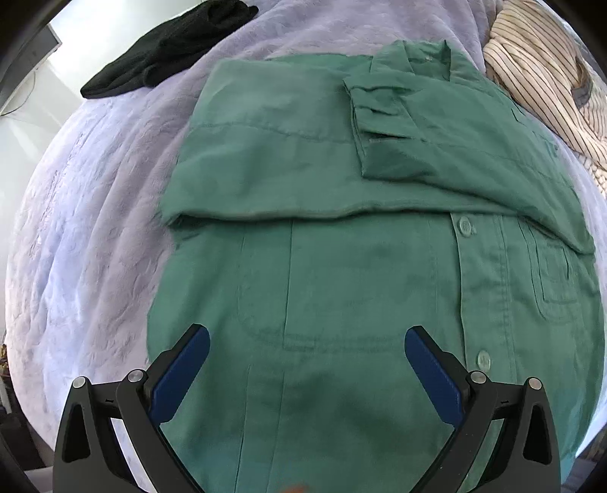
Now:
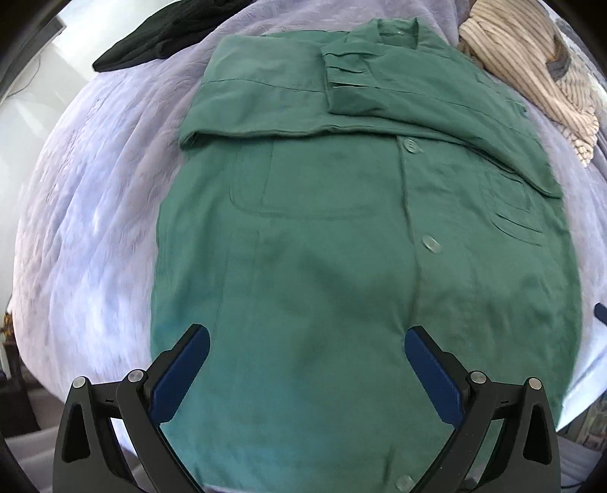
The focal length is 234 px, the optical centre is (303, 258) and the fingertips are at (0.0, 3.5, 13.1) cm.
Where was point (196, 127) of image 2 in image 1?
[181, 206]
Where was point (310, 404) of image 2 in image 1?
out of view
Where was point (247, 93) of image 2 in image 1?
[250, 145]
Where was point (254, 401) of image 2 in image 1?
out of view
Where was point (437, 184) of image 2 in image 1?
[491, 277]
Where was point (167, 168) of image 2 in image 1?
[152, 252]
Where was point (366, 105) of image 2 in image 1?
[412, 169]
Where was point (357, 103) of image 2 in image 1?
[400, 165]
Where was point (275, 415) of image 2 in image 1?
out of view
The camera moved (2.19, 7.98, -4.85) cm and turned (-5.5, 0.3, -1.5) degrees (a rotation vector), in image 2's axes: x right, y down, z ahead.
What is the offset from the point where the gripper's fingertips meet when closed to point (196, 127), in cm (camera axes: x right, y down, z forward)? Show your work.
In image 1: (181, 206)
Lens distortion: too large to triangulate
Depth ≈ 20.6 cm
Right of the camera ≈ -11.6 cm
Down from the camera ≈ -14.3 cm
From the fingertips = (right, down, depth) − fingertips = (-11.6, -14.3, 20.6) − (0.0, 3.5, 13.1) = (-11.6, -17.8, 7.5) cm
If I closed now, would that point be between the fingertips? no
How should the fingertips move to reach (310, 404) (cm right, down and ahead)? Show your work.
In image 1: out of view, so can't triangulate
Depth ≈ 15.3 cm
Right of the camera ≈ 0.5 cm
Down from the camera ≈ 11.0 cm
From the fingertips = (right, down, depth) − fingertips = (0.5, 11.0, 15.3) − (0.0, 3.5, 13.1) = (0.5, 7.5, 2.2) cm
If I closed now, would that point be between the fingertips? no
